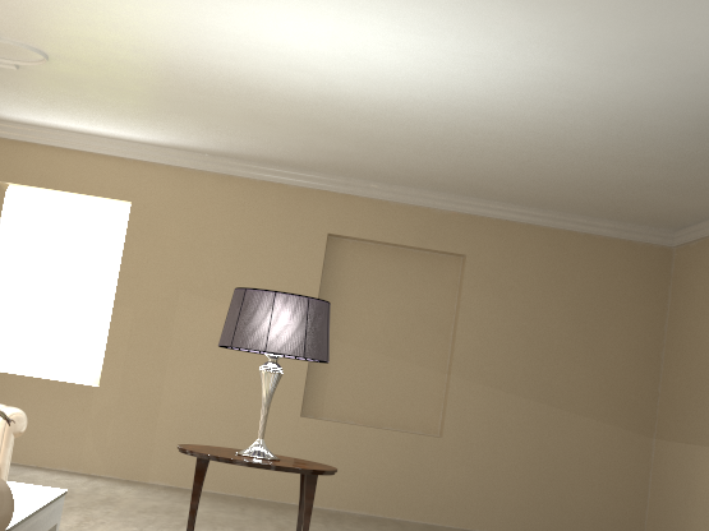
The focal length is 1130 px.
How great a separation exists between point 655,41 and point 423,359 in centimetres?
425

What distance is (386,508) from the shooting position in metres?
8.09

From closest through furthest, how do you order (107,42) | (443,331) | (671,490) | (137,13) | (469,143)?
(137,13)
(107,42)
(469,143)
(671,490)
(443,331)

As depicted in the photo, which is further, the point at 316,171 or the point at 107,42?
the point at 316,171

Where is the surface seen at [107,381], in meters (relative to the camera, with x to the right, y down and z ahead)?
(-1.74, 0.82, 7.98)

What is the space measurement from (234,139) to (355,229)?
1241mm

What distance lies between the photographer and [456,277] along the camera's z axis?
27.7 ft

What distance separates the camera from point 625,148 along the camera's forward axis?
246 inches

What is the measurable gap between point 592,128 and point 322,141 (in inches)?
75.0

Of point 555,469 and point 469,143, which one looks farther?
point 555,469

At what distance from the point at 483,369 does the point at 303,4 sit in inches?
166

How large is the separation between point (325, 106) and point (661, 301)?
3445 millimetres

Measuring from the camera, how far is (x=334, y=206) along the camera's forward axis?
8260mm

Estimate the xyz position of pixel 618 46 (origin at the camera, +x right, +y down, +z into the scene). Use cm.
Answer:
(107, -89, 460)

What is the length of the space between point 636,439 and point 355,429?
205 centimetres

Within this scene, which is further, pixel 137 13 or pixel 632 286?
pixel 632 286

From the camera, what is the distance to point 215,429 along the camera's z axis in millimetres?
8021

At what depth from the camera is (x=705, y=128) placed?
5.61 metres

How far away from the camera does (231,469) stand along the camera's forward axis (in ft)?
26.3

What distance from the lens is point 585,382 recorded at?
8321 millimetres

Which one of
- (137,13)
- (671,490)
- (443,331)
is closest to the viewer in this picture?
(137,13)

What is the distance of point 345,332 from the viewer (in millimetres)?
8329

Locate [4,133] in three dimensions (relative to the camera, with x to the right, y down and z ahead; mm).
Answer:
(-2523, -953, 8052)
